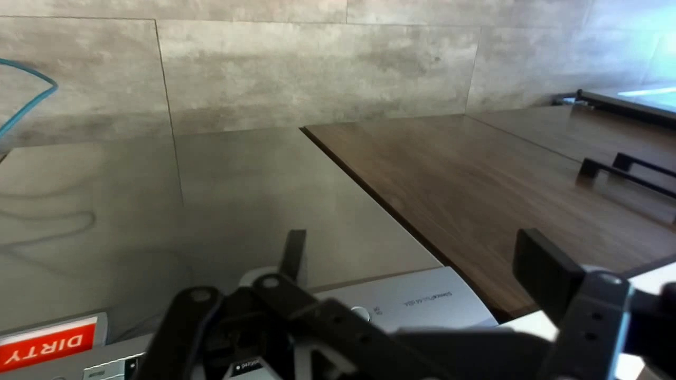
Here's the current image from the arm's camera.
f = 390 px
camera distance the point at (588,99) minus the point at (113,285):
91.1 centimetres.
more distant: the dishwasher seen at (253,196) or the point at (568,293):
The dishwasher seen at (253,196).
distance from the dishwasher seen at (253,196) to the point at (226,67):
40.7 centimetres.
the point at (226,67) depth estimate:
88.4 centimetres.
